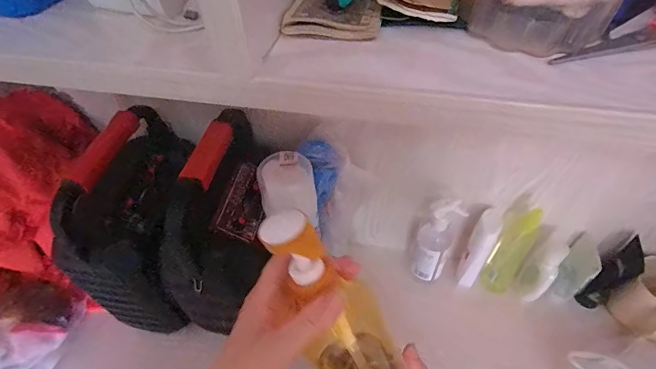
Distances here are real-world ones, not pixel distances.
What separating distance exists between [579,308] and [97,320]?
83.9 cm

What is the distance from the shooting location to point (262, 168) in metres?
0.411

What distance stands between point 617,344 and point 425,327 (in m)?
0.289

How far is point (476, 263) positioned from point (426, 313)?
6.11 inches

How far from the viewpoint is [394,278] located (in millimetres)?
736

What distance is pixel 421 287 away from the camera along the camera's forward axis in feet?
2.331

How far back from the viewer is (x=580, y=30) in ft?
0.582

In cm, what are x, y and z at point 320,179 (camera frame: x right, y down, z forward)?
(-1.0, -0.6, 50.8)

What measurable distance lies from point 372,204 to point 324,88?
18.46 inches

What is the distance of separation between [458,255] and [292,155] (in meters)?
0.410

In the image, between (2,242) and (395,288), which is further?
(395,288)

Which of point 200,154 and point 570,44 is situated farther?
point 200,154

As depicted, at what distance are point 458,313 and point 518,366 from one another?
0.119 meters

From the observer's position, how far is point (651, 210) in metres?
0.518

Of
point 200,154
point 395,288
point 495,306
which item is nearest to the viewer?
point 200,154

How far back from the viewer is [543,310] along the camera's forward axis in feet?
2.031

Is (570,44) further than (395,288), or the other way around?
(395,288)

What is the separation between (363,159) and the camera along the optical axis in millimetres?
561

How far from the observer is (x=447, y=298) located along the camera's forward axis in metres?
0.687

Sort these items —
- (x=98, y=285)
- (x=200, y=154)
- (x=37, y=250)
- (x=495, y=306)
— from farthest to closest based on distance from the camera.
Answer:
1. (x=495, y=306)
2. (x=37, y=250)
3. (x=98, y=285)
4. (x=200, y=154)

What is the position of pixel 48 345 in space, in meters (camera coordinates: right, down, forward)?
(-0.425, 0.246, 0.567)

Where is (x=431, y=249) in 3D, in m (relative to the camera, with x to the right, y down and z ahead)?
(0.166, 0.104, 0.596)

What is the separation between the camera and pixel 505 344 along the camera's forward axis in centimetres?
62.2
